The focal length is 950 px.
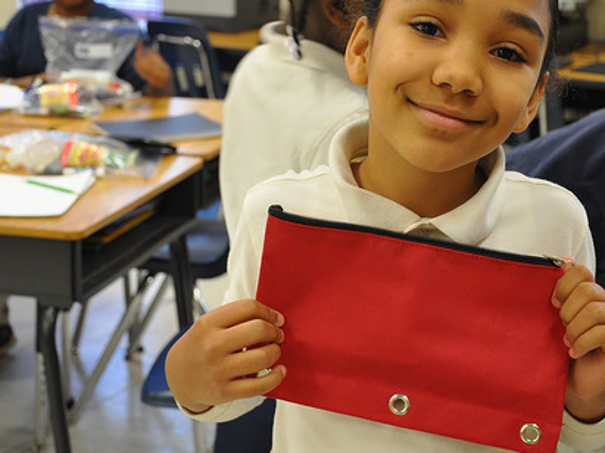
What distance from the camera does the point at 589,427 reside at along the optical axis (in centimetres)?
94

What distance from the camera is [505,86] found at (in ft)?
2.78

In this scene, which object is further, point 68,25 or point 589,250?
point 68,25

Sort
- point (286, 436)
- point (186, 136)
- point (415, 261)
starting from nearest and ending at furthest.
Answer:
point (415, 261), point (286, 436), point (186, 136)

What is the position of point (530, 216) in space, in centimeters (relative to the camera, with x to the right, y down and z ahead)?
(23, -1, 96)

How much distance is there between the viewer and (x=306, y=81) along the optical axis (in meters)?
1.38

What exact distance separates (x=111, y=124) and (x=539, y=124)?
177 cm

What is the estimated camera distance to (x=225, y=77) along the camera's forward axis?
4644 mm

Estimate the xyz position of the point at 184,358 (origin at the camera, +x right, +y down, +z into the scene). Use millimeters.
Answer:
(-110, 123, 896)

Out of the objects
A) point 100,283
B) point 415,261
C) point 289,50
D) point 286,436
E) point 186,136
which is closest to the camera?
point 415,261

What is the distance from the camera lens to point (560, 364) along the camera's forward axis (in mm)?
875

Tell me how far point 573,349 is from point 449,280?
0.41ft

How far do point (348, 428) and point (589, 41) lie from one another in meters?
3.77

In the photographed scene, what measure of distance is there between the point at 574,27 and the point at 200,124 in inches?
87.2

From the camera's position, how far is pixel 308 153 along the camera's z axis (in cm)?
134

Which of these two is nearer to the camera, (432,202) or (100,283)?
(432,202)

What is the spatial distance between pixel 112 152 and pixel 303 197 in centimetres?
130

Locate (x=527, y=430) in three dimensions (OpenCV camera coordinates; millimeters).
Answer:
(209, 189, 891)

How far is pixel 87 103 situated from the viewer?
9.06 ft

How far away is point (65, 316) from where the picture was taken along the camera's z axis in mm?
2605

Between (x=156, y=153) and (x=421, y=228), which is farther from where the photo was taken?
(x=156, y=153)

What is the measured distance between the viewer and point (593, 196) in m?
1.60

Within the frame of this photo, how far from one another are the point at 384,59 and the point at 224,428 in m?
0.71
